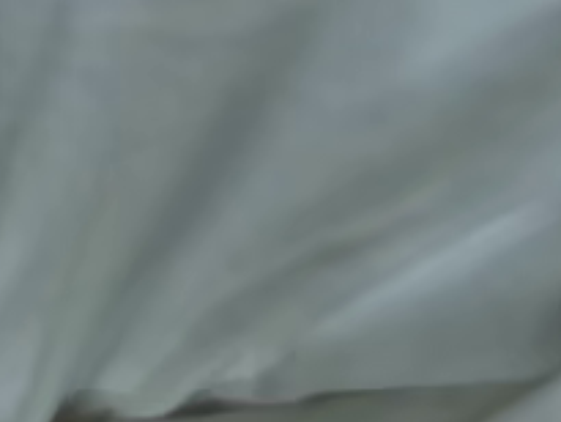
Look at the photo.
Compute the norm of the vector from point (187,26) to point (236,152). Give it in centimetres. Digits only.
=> 2.0
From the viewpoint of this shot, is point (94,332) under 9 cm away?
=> No.
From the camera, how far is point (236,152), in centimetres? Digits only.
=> 14.0
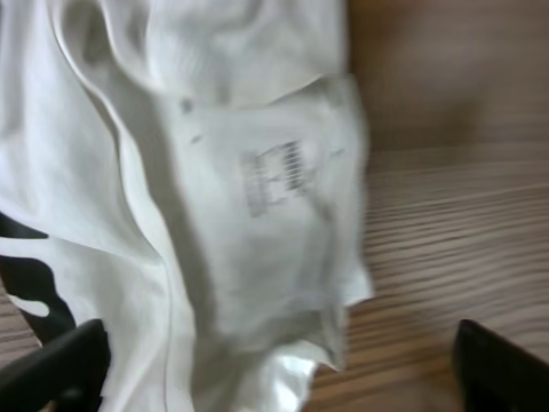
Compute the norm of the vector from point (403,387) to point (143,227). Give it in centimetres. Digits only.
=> 24.0
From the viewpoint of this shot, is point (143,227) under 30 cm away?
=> Yes.
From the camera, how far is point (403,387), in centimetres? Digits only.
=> 27.8
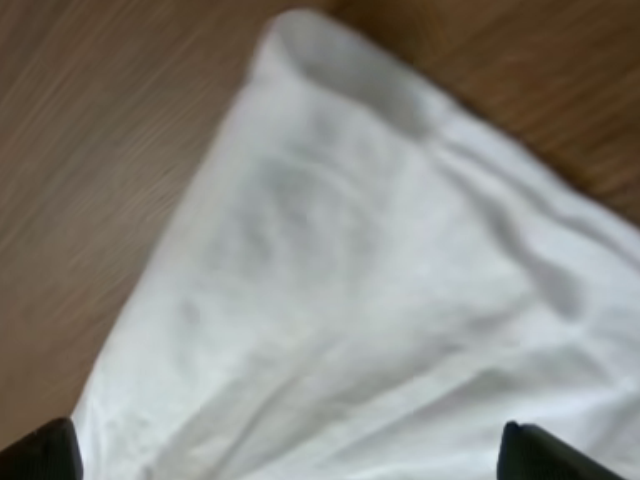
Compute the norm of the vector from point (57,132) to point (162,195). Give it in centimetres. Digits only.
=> 5.6
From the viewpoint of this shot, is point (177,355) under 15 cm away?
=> No.
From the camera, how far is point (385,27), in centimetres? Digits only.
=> 14.7
